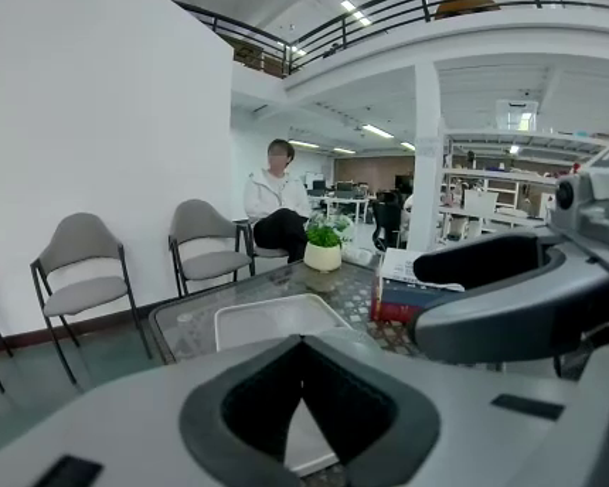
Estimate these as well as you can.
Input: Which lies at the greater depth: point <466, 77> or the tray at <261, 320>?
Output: Point <466, 77>
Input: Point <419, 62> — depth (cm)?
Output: About 174.5 cm
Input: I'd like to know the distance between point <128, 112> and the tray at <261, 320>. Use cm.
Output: About 148.5 cm
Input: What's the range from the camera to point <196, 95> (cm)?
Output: About 121.2 cm
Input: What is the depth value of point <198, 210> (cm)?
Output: About 139.9 cm
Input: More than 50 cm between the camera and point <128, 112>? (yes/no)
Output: Yes
